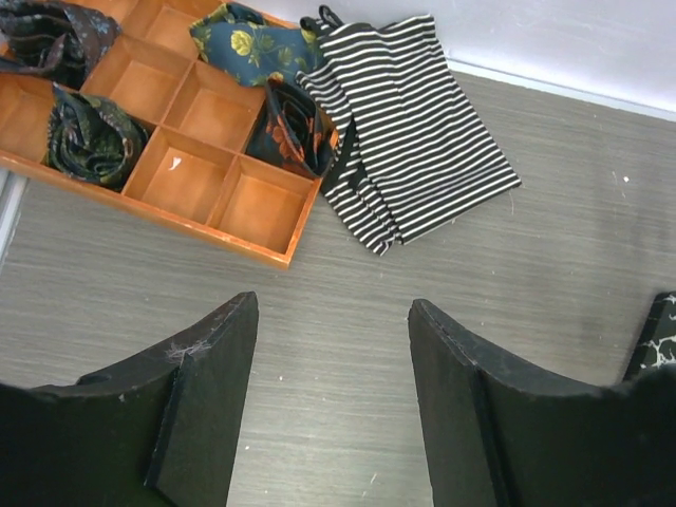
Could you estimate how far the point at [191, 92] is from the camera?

The z-distance from the camera to the point at [191, 92] is 45.9 centimetres.

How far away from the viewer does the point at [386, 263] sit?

The depth of the point at [386, 263] is 47.2 centimetres.

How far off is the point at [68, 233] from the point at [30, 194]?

Measured point to point, the point at [30, 194] and the point at [68, 233] are 5.9 centimetres apart.

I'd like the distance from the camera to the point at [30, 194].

Relative to the camera, the point at [30, 194] sits at a depth of 42.9 centimetres.

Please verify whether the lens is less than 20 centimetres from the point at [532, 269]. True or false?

False.

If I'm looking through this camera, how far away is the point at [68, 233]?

Looking through the camera, the point at [68, 233] is about 42.6 centimetres away.

